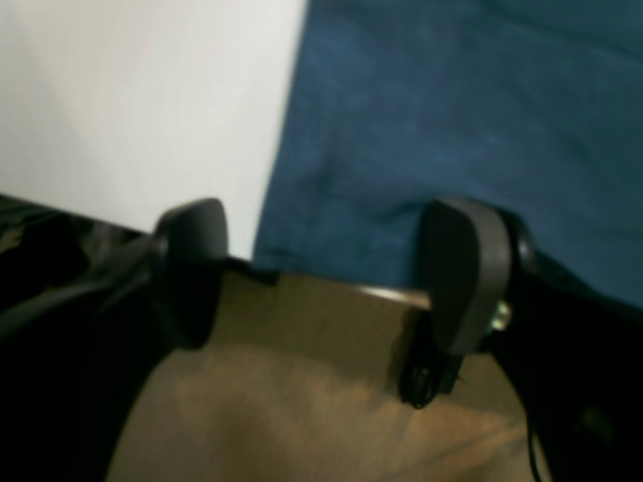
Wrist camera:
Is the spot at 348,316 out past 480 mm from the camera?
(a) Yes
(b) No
a
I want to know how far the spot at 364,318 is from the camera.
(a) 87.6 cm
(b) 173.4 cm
a
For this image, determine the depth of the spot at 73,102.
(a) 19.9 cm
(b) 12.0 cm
b
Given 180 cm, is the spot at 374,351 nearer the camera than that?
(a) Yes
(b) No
a
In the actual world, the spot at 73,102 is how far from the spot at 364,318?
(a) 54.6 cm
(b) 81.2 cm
b
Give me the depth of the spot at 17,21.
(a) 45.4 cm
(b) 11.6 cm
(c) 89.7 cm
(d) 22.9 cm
b
